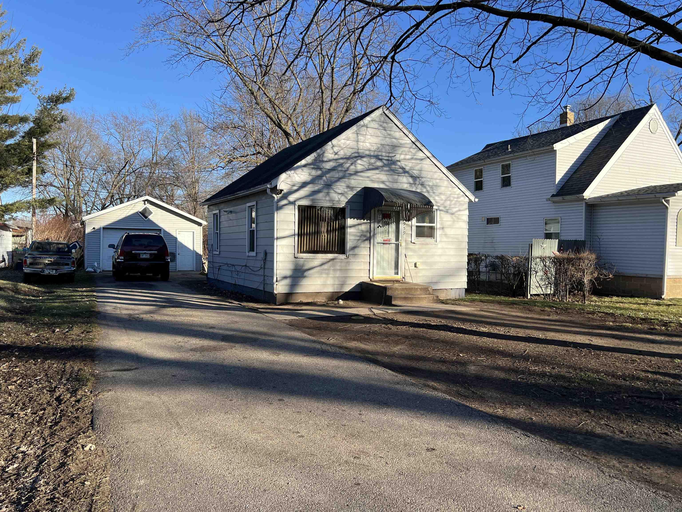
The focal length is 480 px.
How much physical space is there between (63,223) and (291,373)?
114ft

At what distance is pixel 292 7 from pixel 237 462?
693 cm

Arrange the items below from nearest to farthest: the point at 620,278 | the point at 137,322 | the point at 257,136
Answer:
1. the point at 137,322
2. the point at 620,278
3. the point at 257,136

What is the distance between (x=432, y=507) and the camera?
303cm

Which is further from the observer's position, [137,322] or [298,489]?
[137,322]

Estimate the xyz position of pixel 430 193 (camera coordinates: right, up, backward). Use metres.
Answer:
(2.59, 1.81, -14.09)

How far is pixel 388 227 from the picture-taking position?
44.9 feet

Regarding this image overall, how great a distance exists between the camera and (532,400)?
533 centimetres

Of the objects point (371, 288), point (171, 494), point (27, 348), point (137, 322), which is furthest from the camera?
point (371, 288)

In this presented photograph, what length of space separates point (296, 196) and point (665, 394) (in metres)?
8.95

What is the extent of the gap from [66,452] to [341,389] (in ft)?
9.14

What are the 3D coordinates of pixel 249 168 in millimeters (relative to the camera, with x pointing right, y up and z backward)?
(-5433, 5208, -28859)

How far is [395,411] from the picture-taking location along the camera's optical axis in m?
4.85

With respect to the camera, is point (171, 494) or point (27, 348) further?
point (27, 348)

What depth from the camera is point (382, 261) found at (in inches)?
538

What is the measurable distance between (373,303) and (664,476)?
9.23 meters

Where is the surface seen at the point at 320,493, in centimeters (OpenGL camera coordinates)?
(-13, -155, -316)

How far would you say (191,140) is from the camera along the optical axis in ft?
142

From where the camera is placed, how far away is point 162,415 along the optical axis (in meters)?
4.55

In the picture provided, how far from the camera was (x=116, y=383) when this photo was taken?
553 centimetres

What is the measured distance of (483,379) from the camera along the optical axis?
6.12 meters

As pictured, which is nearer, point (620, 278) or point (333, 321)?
point (333, 321)

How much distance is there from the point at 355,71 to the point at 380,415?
6.29 m
